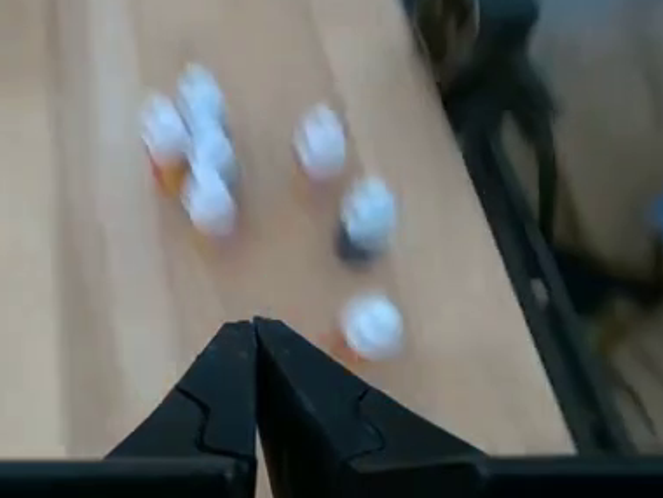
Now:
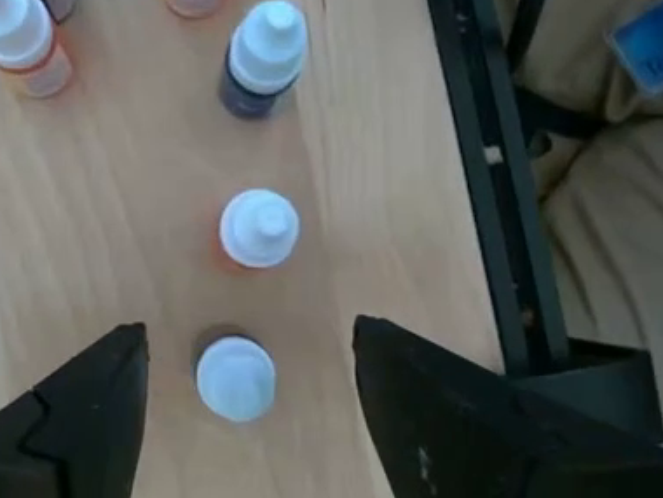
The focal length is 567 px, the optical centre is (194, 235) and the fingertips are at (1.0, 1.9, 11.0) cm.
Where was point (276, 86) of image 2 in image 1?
[375, 244]
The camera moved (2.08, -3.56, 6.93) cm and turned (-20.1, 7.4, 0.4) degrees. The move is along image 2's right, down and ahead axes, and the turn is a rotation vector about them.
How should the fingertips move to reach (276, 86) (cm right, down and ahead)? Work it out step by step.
Same point in image 1: (375, 244)
Lens distortion: small
Without the rotation = (375, 244) rotated by (20.1, -7.4, -0.4) degrees = (304, 39)
Parallax in y = 39 − 86 = -47 px
Pixels from centre = 39 − 235 = -196 px
Depth = (focal length × move down − pixels from centre × move ahead) / parallax = (567 × (-3.56) − (-196) × 6.93) / (-47) = (-2018.52 − (-1358.28)) / (-47) = -660.24 / (-47) = 14.0 cm
Right of the camera = (x − centre x) × depth / focal length = (276 − 194) × 14.0 / 567 = 2.0 cm
Down from the camera = (y − centre y) × depth / focal length = (86 − 235) × 14.0 / 567 = -3.7 cm
Offset = (right, down, depth) − fingertips = (2.0, -3.7, 14.0) − (1.0, 1.9, 11.0) = (1.0, -5.6, 3.0) cm
Would closing now pinch that exact spot? no
